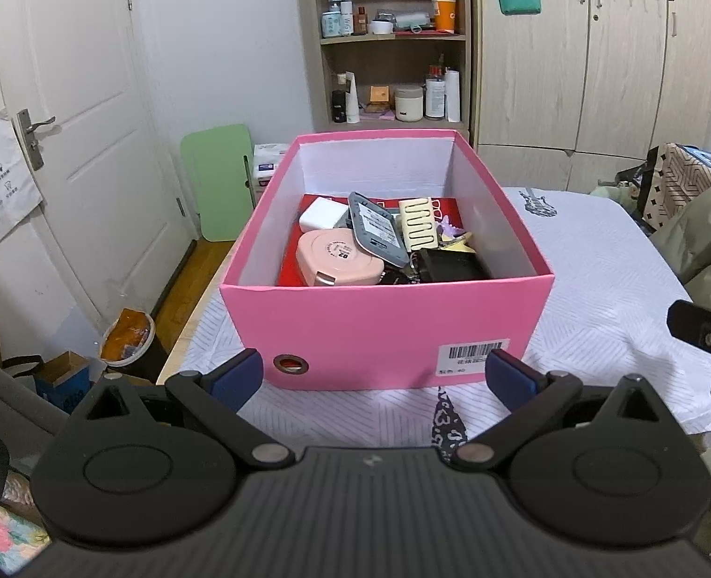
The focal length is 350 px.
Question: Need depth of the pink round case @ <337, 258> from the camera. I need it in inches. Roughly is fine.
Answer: It's roughly 12 inches from the lens.

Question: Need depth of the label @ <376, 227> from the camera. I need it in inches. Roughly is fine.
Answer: It's roughly 14 inches from the lens.

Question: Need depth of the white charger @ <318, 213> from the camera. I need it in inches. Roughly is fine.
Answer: It's roughly 15 inches from the lens.

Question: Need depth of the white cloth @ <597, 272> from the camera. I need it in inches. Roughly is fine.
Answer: It's roughly 14 inches from the lens.

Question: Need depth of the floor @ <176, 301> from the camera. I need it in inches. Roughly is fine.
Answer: It's roughly 58 inches from the lens.

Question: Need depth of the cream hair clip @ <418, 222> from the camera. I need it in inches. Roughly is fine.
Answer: It's roughly 14 inches from the lens.

